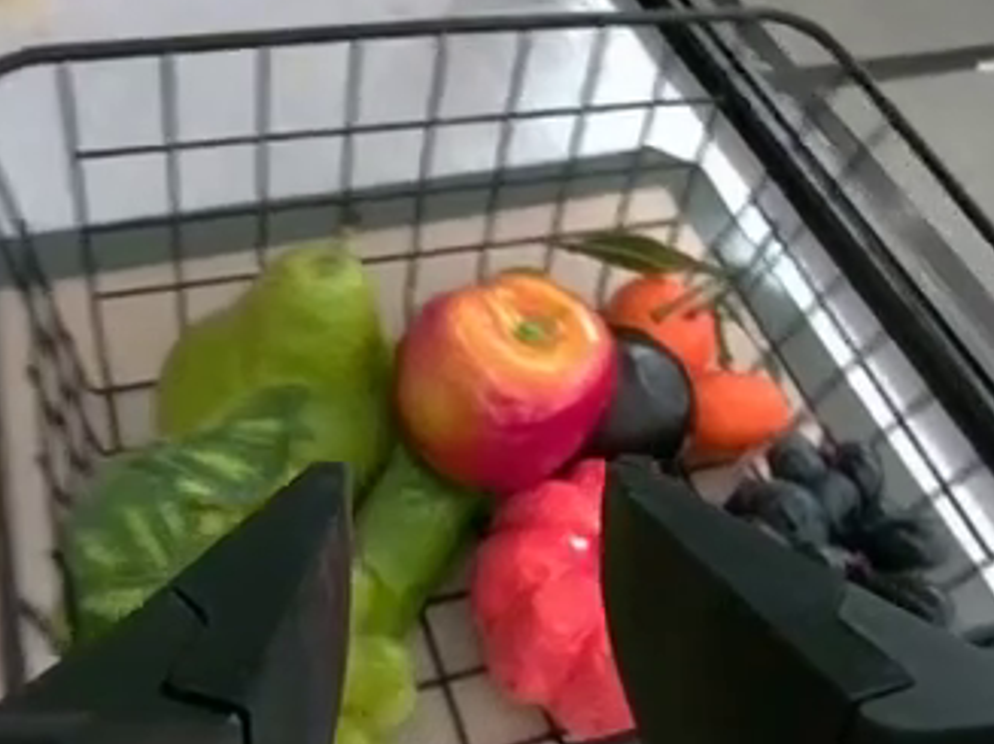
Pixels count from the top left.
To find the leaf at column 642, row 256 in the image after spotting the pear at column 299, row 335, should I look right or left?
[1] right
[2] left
[1] right
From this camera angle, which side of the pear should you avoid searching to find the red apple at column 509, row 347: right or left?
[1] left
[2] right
[1] left
